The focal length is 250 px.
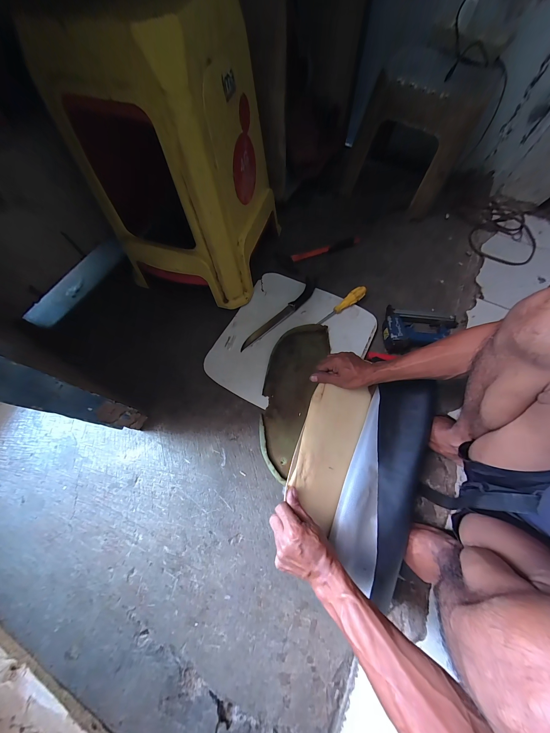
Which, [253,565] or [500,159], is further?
[500,159]

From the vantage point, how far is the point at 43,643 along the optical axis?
44.4 cm

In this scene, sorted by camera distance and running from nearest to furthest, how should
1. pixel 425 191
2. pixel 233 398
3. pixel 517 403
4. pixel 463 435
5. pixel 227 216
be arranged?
pixel 517 403 → pixel 463 435 → pixel 227 216 → pixel 233 398 → pixel 425 191

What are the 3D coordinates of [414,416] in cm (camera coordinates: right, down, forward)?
(30.4, 11.0, 54.1)

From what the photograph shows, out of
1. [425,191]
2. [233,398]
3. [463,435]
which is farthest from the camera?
[425,191]

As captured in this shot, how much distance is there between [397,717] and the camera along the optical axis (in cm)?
26.1

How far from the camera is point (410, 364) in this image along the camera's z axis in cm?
46.4

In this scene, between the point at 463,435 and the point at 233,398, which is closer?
the point at 463,435

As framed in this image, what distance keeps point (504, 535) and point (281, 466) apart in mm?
363

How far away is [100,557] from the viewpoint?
49.2 centimetres

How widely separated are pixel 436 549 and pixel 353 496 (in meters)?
0.147

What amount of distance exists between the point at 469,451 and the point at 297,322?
0.464 meters

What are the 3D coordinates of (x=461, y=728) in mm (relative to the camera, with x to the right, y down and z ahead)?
(180, 351, 240)

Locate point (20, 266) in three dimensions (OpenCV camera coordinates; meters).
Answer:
(-0.628, -0.248, 0.611)

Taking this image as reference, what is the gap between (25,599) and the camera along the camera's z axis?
0.468 metres

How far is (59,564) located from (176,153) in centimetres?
77.8

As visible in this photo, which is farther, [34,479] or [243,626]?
[34,479]

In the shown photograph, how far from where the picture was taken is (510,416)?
0.305 m

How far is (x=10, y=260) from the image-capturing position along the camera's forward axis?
0.594 metres

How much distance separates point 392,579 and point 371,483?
0.498 feet

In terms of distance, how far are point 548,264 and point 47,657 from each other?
157.2 cm

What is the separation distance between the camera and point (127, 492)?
54.0cm

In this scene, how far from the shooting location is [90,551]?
0.497 meters
